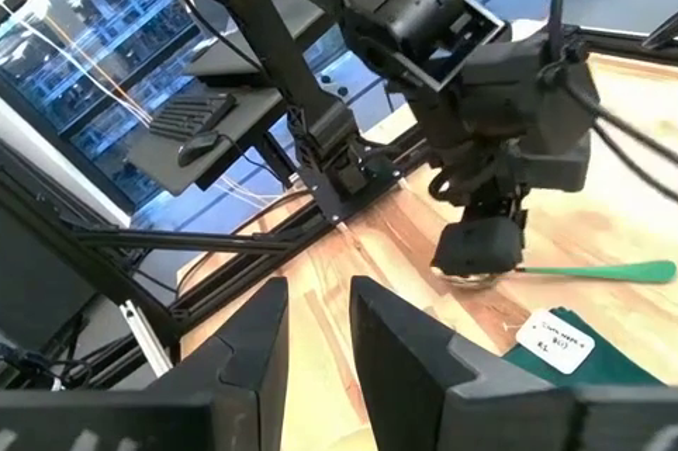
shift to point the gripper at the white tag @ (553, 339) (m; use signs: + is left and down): -0.215, 0.171
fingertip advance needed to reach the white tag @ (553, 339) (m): 0.223
